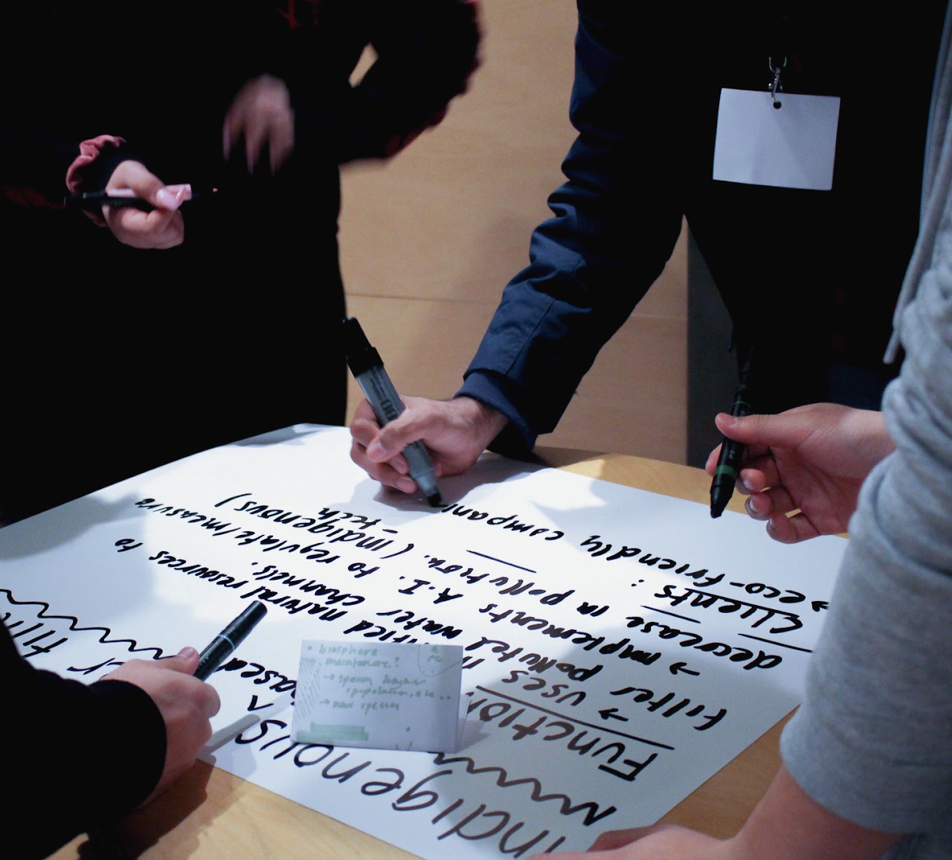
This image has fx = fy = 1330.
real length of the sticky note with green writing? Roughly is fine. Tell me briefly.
My estimate is 9 cm.
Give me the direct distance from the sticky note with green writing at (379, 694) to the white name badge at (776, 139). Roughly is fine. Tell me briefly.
I get 51 cm.
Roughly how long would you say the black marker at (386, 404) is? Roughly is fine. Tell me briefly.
close to 15 cm
